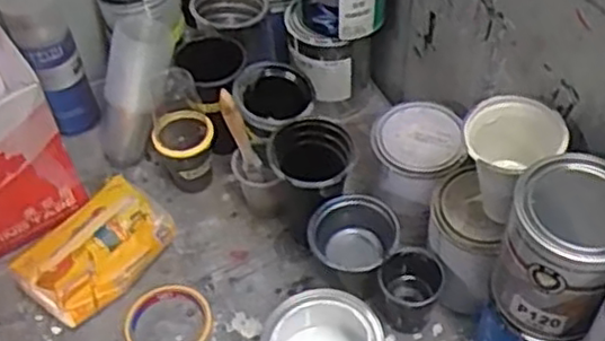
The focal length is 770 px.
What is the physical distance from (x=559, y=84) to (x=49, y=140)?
550 millimetres

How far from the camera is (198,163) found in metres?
0.96

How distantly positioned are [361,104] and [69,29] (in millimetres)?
383

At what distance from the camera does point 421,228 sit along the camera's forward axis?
0.87 metres

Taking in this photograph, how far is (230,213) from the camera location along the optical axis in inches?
37.97

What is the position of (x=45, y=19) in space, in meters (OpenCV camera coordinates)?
(-0.309, -0.181, 0.959)

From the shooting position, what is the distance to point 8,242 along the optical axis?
36.33 inches

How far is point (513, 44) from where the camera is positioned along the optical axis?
0.76 metres

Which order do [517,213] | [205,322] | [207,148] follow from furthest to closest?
[207,148]
[205,322]
[517,213]

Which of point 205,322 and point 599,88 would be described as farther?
point 205,322

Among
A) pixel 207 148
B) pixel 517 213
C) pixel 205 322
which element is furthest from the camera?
pixel 207 148

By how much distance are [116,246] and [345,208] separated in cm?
26.8

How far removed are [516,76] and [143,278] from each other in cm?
47.8

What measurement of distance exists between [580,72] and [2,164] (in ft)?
1.97

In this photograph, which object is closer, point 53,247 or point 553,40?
point 553,40

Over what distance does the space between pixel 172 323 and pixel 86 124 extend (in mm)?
343

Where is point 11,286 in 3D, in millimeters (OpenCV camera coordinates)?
(-334, 134, 914)

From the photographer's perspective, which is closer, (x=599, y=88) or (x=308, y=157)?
(x=599, y=88)

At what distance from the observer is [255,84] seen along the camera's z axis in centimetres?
94.1

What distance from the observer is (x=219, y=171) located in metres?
1.00

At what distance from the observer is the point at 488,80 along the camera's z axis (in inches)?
31.71

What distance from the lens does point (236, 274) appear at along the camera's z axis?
35.72 inches

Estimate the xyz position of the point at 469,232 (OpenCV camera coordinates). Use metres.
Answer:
(0.168, 0.062, 0.765)
